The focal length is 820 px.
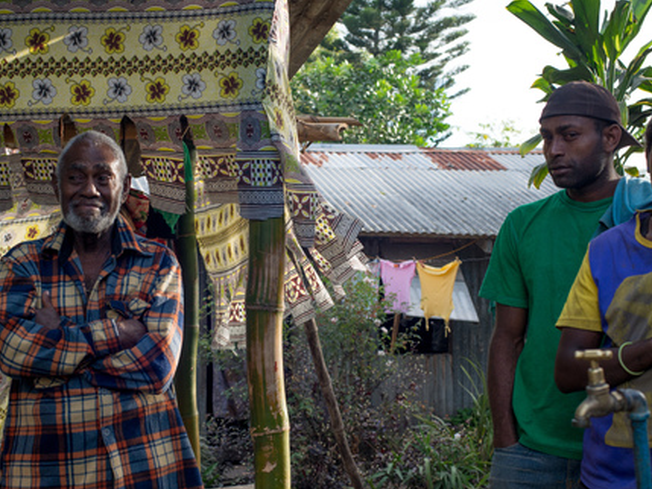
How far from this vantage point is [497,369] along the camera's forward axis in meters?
2.71

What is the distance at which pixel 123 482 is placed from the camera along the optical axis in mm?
2543

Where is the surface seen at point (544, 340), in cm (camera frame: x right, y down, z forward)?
(69, 31, 262)

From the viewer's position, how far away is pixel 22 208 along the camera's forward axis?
17.5 feet

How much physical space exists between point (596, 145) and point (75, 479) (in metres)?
1.95

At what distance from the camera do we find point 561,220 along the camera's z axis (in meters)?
2.69

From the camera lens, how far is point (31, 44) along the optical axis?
349 cm

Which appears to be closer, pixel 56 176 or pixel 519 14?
pixel 56 176

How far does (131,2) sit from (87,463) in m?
1.92

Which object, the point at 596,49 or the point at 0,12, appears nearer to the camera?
the point at 0,12

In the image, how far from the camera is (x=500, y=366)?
2.71 metres

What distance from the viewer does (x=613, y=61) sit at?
259 inches

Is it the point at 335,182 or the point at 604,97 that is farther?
the point at 335,182

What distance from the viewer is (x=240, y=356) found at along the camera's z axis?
32.1 ft

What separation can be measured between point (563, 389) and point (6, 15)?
8.93 ft

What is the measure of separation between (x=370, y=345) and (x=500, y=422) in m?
6.80

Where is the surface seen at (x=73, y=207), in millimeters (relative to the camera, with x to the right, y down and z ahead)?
(-851, -126, 2777)

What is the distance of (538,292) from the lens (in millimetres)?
2656

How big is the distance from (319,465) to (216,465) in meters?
1.21

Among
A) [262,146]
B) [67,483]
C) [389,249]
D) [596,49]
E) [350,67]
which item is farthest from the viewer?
[350,67]

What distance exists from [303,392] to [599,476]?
22.9 feet

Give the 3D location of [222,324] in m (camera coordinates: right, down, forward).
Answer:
(-0.66, 0.51, 5.28)

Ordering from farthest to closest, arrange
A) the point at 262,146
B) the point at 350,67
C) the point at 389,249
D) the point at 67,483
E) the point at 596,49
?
the point at 350,67 > the point at 389,249 > the point at 596,49 > the point at 262,146 > the point at 67,483
